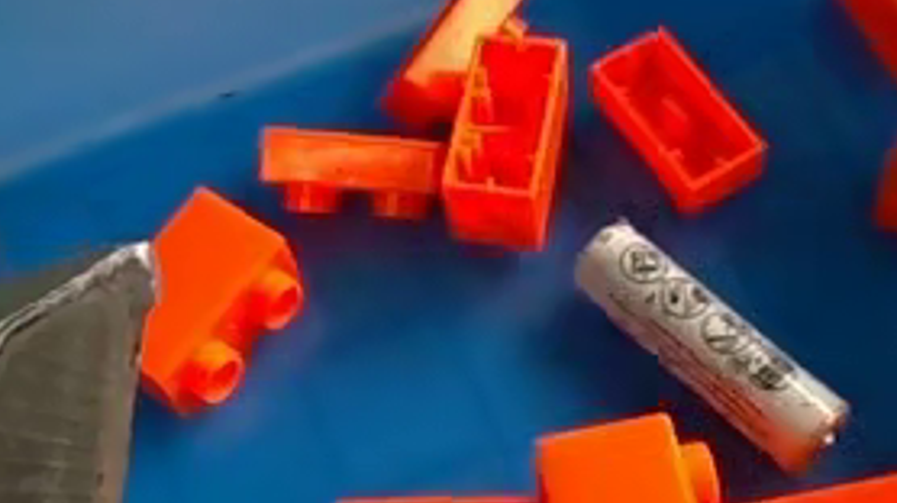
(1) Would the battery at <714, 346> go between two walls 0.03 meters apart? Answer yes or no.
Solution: Yes.
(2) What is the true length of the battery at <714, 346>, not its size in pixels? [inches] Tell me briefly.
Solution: Lengthwise, the battery at <714, 346> comes in at around 1.8 inches.
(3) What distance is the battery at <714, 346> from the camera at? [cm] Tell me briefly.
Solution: Measured from the camera, the battery at <714, 346> is 18.9 centimeters away.
